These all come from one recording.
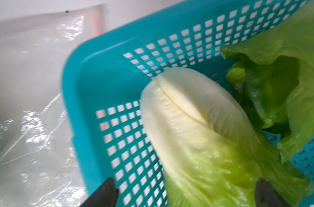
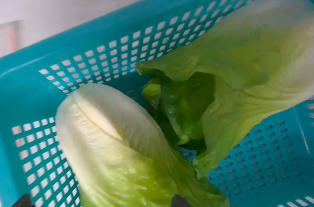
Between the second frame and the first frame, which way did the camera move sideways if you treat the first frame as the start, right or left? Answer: right
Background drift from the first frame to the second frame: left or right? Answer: left
